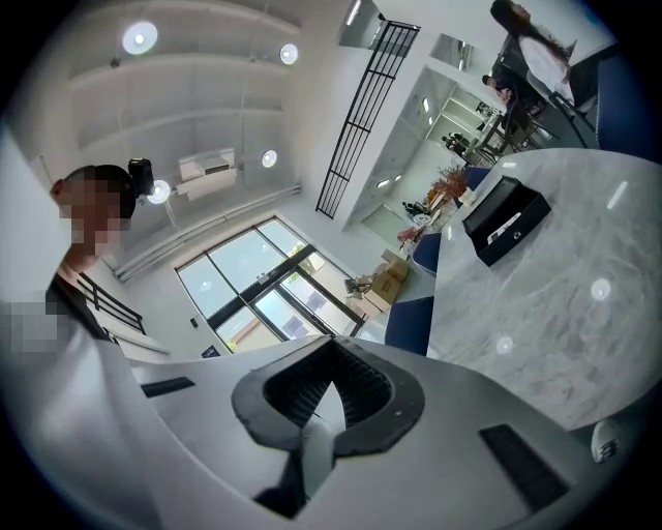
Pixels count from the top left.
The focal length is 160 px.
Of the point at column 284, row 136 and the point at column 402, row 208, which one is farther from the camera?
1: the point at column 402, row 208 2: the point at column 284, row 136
1: the point at column 402, row 208

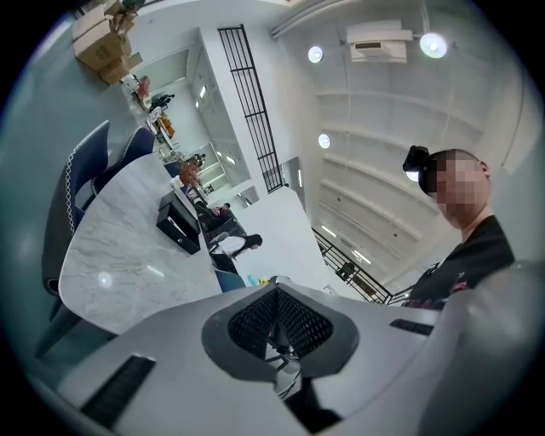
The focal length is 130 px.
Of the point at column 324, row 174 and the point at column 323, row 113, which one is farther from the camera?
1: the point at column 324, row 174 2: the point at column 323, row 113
1: the point at column 324, row 174

